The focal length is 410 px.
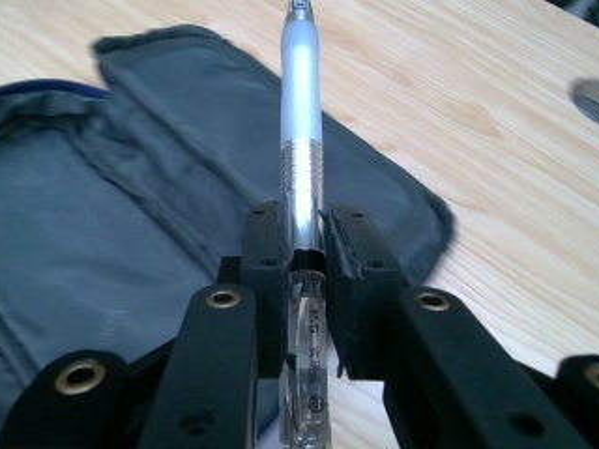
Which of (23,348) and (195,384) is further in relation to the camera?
(23,348)

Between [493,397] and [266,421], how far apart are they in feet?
0.473

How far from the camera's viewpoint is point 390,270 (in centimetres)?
7.7

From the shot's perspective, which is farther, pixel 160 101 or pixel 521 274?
pixel 521 274

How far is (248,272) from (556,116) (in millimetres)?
305

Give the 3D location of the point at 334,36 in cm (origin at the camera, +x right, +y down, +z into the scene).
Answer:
(2.6, -14.1, 30.6)

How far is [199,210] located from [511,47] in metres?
0.282

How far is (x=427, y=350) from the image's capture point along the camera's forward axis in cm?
6.1

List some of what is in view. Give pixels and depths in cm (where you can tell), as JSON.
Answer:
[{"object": "silver pen", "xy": [302, 122]}, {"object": "grey fabric pencil case", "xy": [64, 225], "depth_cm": 20.0}]

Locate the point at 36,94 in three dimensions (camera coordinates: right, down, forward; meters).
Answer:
(-0.140, -0.069, 0.206)

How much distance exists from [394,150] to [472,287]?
0.311ft

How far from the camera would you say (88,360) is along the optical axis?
0.193ft

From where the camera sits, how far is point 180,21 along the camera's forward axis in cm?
29.3

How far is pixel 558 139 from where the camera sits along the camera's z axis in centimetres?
28.8

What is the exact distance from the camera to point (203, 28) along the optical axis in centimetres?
27.6

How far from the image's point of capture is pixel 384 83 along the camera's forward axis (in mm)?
290

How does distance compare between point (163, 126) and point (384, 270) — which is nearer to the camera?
point (384, 270)

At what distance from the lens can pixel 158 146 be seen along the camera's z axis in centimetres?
20.6
